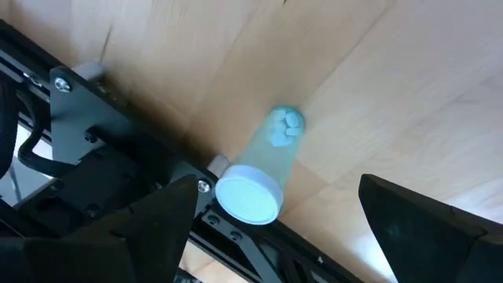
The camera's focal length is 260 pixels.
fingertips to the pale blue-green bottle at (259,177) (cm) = 1.7
